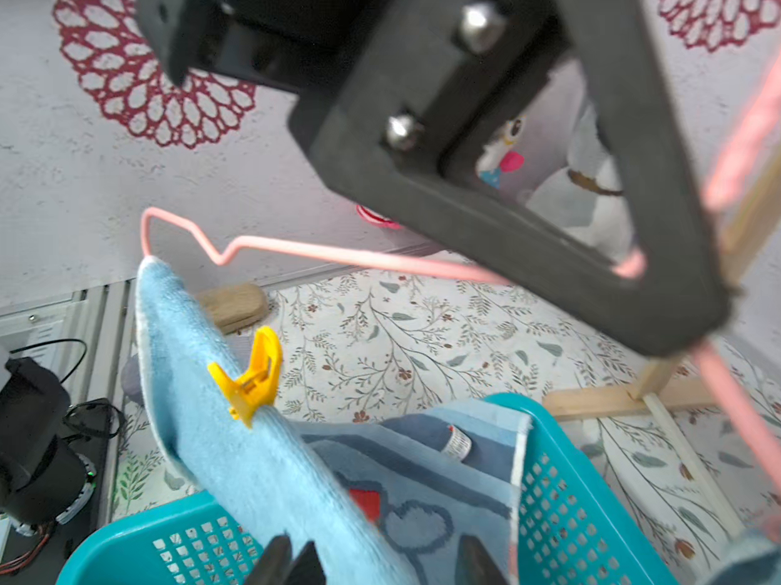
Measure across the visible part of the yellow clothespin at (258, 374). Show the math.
True size ~ 2.6 cm
Edges: (226, 398), (283, 357)
Size in pixels = sqrt((283 - 226)**2 + (398 - 357)**2) = 70 px
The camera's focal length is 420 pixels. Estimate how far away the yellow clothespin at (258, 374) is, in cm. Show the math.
Depth = focal length * true size / size in pixels = 420 * 2.6 / 70 = 15.6 cm
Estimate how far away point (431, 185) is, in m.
0.087
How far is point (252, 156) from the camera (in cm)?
57.7
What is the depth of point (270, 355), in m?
0.157
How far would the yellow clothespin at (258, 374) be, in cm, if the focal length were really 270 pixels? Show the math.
Depth = focal length * true size / size in pixels = 270 * 2.6 / 70 = 10.0 cm
